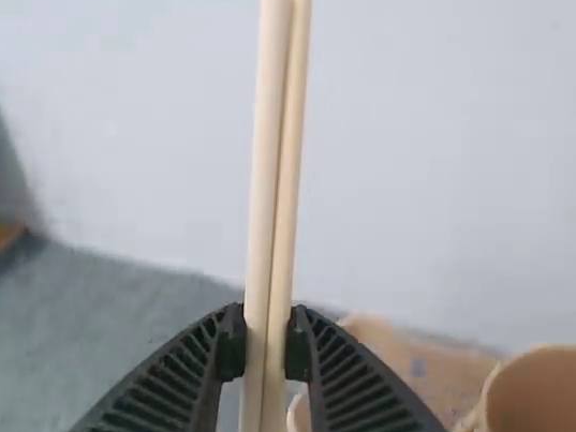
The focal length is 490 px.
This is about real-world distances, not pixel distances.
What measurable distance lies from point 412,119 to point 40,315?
1.261ft

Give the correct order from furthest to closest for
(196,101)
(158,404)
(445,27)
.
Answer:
1. (196,101)
2. (445,27)
3. (158,404)

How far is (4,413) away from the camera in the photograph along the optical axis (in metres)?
0.388

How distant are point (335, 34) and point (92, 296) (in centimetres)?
34.3

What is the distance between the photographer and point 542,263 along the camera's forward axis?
0.350 meters

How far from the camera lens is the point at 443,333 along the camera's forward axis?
0.411 meters

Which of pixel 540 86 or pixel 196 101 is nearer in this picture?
pixel 540 86

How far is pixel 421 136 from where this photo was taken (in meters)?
0.319

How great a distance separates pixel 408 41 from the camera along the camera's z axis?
282 millimetres

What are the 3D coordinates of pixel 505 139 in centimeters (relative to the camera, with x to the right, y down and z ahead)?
(13.4, -4.7, 30.2)

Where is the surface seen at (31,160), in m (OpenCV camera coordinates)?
(-0.243, -0.053, 0.463)

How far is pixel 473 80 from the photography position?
285 mm

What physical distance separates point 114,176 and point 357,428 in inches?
15.99

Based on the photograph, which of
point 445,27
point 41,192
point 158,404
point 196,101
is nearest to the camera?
point 158,404

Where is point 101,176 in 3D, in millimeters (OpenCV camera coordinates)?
(-172, -37, 450)

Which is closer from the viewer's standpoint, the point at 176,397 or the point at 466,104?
the point at 176,397

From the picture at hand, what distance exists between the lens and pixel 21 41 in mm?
375

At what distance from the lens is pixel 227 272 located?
18.57 inches

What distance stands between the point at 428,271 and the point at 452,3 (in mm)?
208

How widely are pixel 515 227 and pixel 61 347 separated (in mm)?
387

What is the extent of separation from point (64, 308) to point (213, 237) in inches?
6.34

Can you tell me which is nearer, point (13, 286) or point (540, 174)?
point (540, 174)

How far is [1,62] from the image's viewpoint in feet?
1.296
